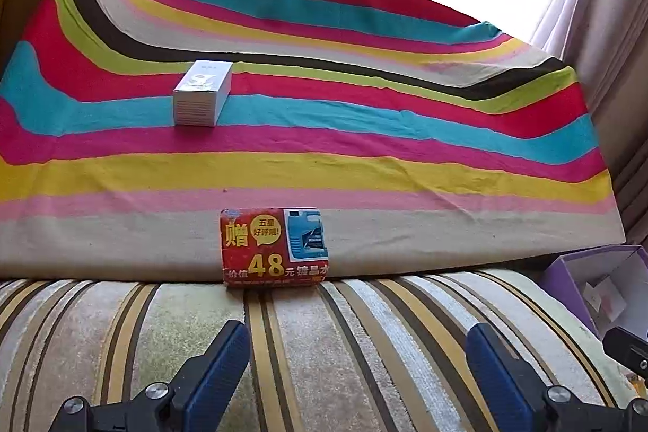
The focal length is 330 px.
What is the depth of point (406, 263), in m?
0.23
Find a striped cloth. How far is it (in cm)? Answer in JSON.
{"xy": [440, 143], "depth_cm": 36.2}
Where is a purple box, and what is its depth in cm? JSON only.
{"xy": [628, 265], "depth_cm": 40.9}
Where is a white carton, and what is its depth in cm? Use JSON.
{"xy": [201, 93], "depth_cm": 23.6}
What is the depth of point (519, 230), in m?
0.30
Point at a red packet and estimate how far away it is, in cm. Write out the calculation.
Location: (266, 246)
Edge pixels: (221, 248), (325, 245)
Size in pixels = √((325 − 221)² + (248 − 245)²) = 104 px
Actual size ≈ 5.6 cm
Distance = focal length × actual size ÷ size in pixels = 330 × 5.6 ÷ 104 = 17.8 cm
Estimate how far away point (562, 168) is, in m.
0.46
